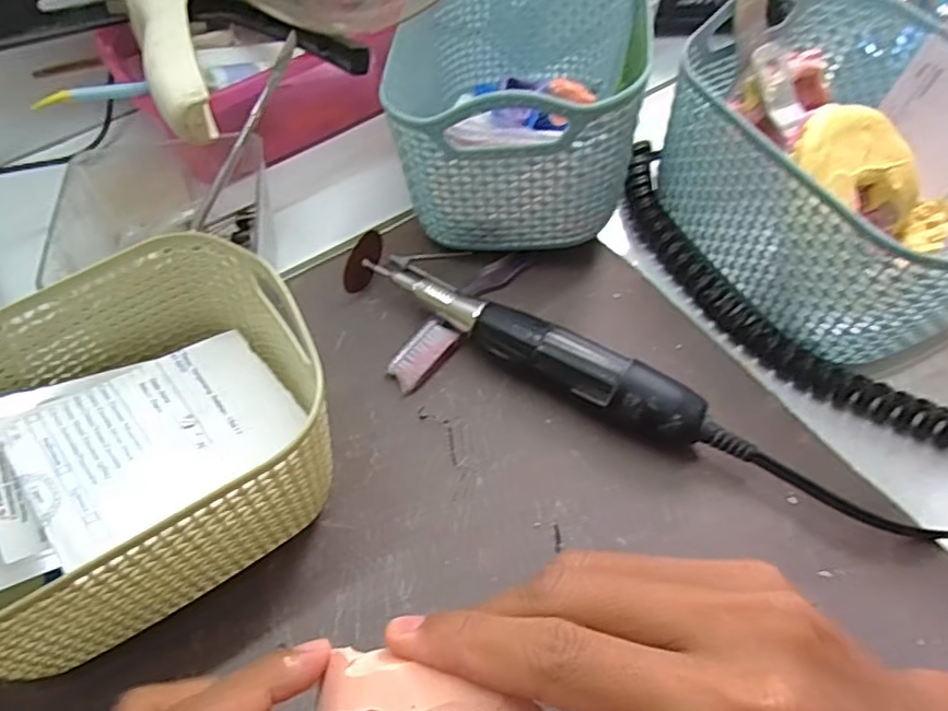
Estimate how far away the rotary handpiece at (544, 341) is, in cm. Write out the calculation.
Edge pixels: (349, 253), (707, 432)
Actual size ≈ 18.9 cm
Size in the image = √((707 − 349)² + (432 − 253)²) = 400 px
Focal length ≈ 650 px
Distance = focal length × actual size / size in the image = 650 × 18.9 / 400 = 30.7 cm
